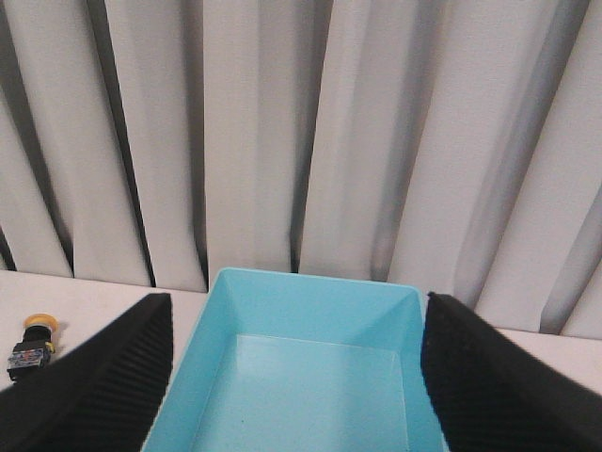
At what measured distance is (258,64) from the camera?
0.461 m

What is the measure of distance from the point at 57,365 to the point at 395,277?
564 mm

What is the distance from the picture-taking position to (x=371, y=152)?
516 mm

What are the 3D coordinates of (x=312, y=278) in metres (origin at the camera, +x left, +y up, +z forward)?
(-0.018, -0.076, 0.555)

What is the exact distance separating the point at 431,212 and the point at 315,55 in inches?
8.57

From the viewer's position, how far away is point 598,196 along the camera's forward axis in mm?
515

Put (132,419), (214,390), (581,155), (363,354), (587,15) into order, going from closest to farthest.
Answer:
(132,419)
(587,15)
(581,155)
(214,390)
(363,354)

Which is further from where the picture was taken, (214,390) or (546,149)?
(214,390)

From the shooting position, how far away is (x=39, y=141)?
0.581 m

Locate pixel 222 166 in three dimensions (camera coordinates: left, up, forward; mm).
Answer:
(87, 56, 534)

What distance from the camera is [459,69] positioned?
447mm

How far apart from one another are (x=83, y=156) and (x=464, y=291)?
517 millimetres

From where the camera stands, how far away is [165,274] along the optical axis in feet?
2.179

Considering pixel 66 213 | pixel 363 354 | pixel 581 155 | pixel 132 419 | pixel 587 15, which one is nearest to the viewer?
pixel 132 419

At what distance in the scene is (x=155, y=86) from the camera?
493 mm

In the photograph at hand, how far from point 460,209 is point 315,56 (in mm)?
233

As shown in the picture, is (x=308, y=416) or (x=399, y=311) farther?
(x=399, y=311)

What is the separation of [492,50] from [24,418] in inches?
18.37

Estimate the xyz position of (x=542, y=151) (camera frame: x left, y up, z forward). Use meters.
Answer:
(-0.254, 0.067, 0.487)

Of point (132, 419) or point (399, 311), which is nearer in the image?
point (132, 419)

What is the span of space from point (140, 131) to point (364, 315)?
34.3 centimetres

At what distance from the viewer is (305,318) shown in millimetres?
589

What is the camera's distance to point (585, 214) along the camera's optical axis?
1.649 feet
